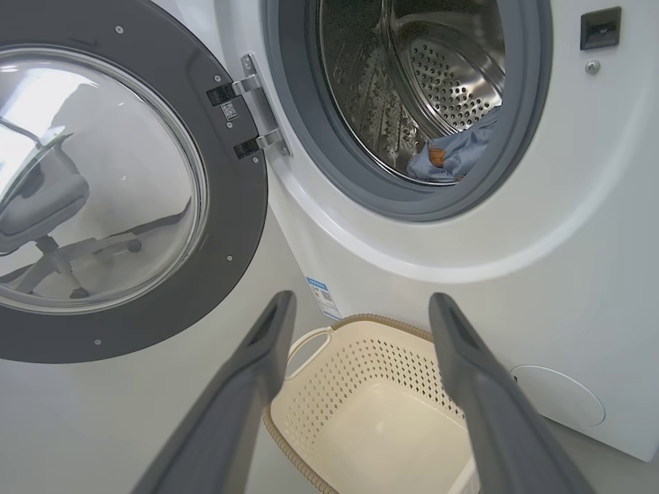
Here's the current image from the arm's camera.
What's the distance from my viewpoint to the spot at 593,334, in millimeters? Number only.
273
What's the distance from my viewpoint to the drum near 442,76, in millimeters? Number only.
567
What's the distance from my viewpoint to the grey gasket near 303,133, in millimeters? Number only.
457
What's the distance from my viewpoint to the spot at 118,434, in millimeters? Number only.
657
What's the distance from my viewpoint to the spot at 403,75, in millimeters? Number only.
596
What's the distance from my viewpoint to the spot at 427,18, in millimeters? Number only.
533
